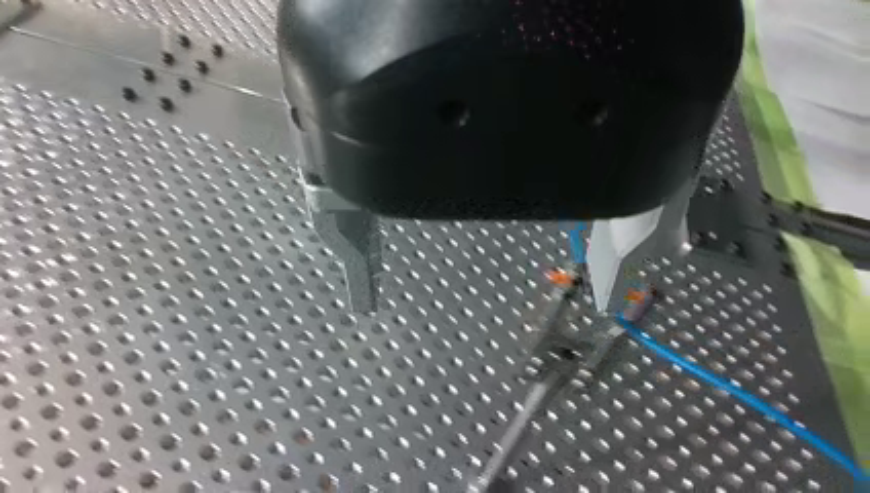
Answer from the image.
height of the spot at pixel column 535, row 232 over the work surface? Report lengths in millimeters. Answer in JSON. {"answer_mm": 0}
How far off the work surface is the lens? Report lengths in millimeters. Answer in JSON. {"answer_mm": 306}
